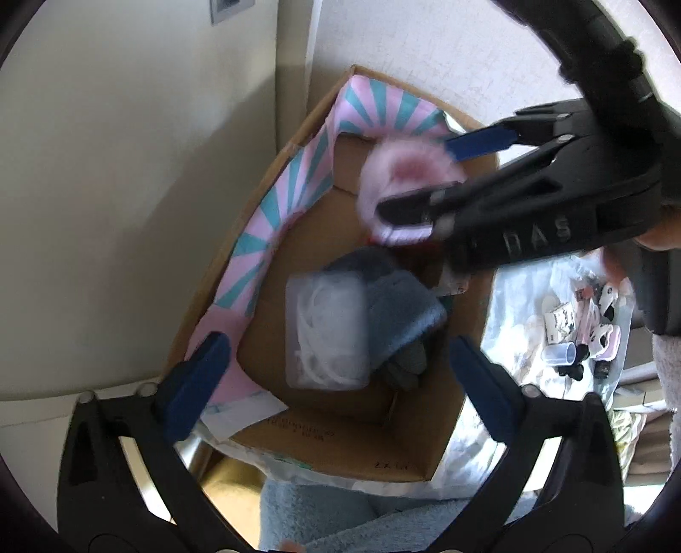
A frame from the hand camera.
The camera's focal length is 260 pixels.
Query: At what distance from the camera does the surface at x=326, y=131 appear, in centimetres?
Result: roughly 21.6 cm
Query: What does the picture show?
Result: A black gripper holds a fluffy pink item over a cardboard box containing grey-blue cloth and a clear container with something white inside.
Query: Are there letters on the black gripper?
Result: Yes, it reads DAS.
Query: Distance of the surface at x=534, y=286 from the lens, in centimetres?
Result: roughly 31.8 cm
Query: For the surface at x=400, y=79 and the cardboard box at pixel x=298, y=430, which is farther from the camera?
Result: the surface at x=400, y=79
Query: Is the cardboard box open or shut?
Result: Open
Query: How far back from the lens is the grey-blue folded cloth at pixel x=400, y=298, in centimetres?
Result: roughly 18.3 cm
